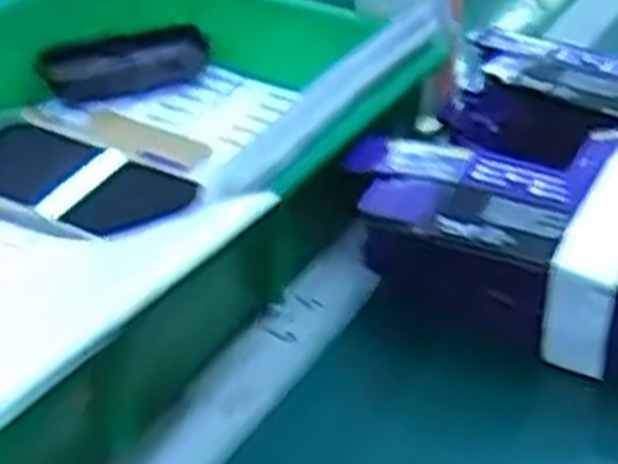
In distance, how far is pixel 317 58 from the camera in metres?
0.790

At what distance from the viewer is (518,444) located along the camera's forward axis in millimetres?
528

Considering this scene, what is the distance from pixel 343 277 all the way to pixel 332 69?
0.619 ft

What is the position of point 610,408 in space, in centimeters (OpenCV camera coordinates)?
(14.5, 8.5, 53.6)

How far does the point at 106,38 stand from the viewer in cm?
78.2

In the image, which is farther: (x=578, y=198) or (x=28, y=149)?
(x=28, y=149)

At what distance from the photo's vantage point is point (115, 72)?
30.35 inches

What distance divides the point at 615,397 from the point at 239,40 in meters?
0.395

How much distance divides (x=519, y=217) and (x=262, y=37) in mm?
302

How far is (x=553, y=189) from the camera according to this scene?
56.9cm

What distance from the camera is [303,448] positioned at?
499 mm

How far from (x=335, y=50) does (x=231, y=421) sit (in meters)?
0.322

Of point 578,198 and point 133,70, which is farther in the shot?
point 133,70

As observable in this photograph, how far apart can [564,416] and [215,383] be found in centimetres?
17.1

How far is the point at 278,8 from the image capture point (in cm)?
76.8

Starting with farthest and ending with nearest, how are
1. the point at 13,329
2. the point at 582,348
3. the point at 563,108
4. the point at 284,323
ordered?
the point at 563,108 > the point at 284,323 > the point at 582,348 > the point at 13,329

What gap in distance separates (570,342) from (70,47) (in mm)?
404

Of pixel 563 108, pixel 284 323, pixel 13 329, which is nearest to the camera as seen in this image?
pixel 13 329

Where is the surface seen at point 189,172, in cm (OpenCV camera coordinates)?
(-7.0, -3.5, 68.2)

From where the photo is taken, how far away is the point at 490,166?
585 millimetres

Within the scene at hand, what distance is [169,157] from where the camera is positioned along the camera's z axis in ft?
2.298

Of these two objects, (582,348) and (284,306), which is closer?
(582,348)

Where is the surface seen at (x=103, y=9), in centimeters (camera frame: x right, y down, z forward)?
(-13.9, -15.2, 80.1)
